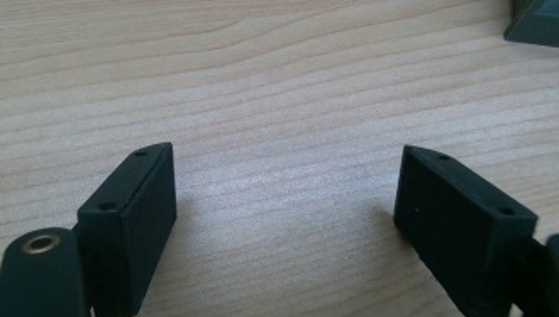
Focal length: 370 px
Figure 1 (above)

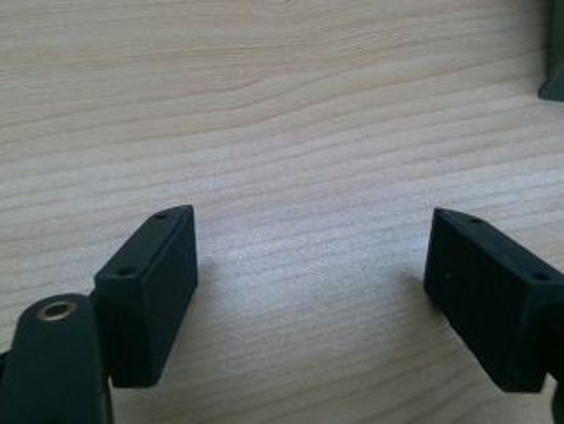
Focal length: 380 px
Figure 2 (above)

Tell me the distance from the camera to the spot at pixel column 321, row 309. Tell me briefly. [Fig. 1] I'd say 0.099 m.
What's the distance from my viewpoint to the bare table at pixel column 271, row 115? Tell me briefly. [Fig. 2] Roughly 0.139 m from the viewpoint.
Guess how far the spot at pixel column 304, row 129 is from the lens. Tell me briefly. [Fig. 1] Depth: 0.125 m.
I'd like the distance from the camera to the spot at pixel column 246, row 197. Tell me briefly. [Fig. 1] It's 0.112 m away.
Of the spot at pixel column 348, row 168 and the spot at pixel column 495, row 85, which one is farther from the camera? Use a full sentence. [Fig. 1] The farther one is the spot at pixel column 495, row 85.
